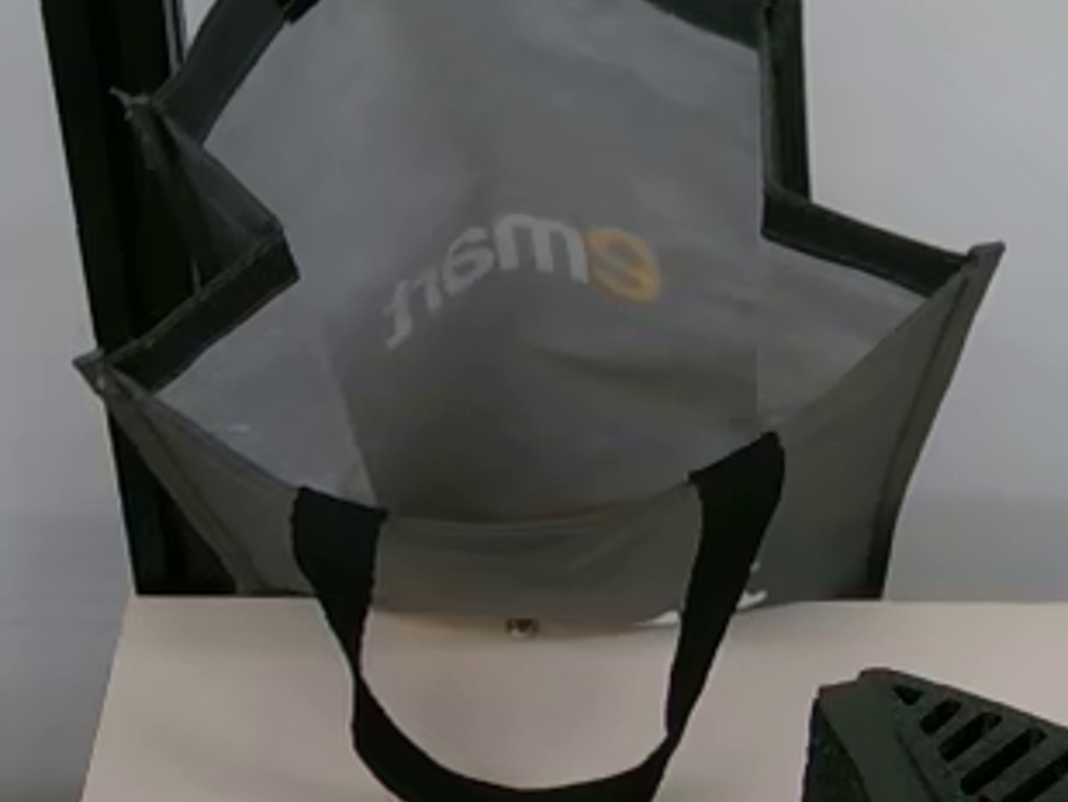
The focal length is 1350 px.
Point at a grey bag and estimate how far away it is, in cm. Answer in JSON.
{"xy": [530, 340], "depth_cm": 67.8}
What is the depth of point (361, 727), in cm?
41.0
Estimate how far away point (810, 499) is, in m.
0.509
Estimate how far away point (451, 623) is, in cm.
57.8
